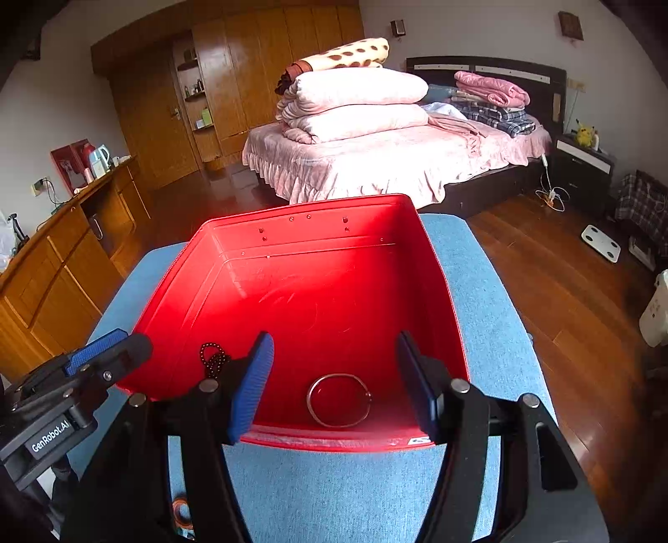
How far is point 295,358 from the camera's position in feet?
0.70

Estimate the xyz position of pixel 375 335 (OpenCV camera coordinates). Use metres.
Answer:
(0.036, 0.053, 0.220)

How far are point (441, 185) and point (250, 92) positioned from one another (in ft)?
9.36

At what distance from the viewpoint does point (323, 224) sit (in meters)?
0.29

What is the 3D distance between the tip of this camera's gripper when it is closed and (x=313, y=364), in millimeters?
89

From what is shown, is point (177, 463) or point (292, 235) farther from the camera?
point (292, 235)

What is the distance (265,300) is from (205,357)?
3.53 inches

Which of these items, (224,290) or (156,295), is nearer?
(156,295)

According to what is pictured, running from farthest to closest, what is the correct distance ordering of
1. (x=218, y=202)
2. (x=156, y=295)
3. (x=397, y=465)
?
1. (x=218, y=202)
2. (x=156, y=295)
3. (x=397, y=465)

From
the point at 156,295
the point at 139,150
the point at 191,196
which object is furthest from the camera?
the point at 139,150

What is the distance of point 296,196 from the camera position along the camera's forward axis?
3.418 ft

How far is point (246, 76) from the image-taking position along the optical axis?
2.32m

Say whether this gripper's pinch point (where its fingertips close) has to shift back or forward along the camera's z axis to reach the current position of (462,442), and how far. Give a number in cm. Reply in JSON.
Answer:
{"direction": "back", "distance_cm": 8.0}

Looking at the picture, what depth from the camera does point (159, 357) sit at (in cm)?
19.1

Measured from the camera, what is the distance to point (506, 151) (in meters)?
1.08

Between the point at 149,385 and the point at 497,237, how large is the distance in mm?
1381

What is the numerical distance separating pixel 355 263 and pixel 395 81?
3.522 ft

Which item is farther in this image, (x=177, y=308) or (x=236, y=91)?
(x=236, y=91)

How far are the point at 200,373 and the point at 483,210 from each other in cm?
151.6

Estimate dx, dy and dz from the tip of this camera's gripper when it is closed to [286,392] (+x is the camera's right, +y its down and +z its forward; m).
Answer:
(-0.040, 0.059, 0.060)

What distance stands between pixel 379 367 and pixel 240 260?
229 millimetres

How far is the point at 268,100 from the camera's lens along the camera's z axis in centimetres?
263.2

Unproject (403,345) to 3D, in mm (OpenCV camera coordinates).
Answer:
(29, 30, 102)

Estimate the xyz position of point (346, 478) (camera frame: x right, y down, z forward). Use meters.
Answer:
(0.008, 0.137, 0.132)

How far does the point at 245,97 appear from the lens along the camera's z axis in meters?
2.49

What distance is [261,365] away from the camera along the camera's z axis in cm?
9.8

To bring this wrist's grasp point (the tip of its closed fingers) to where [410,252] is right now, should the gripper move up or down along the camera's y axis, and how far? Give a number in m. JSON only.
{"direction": "up", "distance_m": 0.060}
